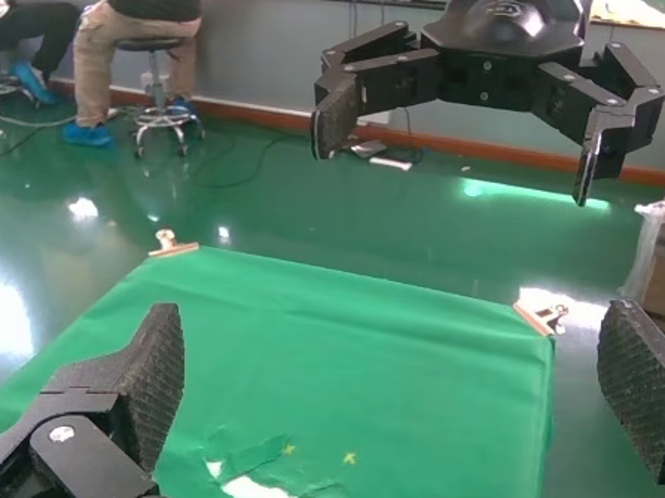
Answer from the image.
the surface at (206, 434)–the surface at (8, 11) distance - 3.8 m
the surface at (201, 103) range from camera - 3.8 m
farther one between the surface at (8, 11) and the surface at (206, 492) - The surface at (8, 11)
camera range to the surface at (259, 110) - 3.7 m
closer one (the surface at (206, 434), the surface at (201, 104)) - The surface at (206, 434)
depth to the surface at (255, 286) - 0.9 m
